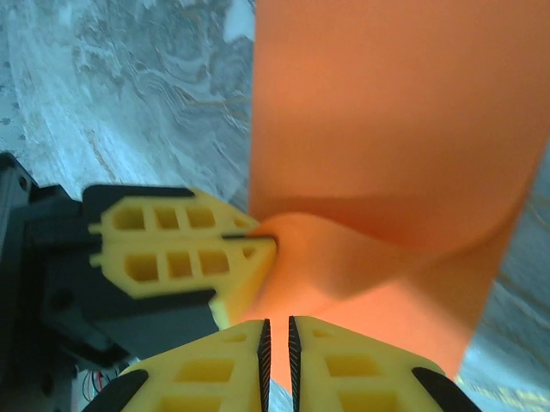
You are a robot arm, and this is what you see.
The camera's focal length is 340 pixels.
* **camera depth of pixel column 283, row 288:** 0.135 m
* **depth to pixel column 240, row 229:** 0.129 m
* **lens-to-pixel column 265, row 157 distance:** 0.136 m
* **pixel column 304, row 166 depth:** 0.122 m
